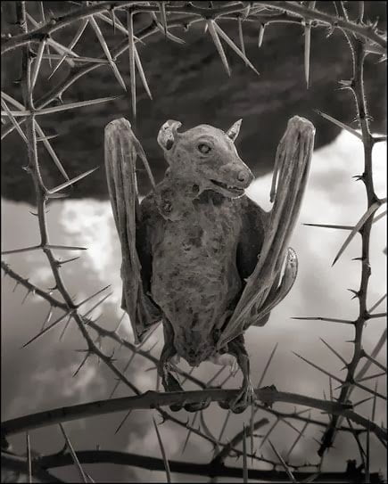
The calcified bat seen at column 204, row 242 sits fifty centimetres from the camera.
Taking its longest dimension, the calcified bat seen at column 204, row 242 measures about fourteen centimetres.
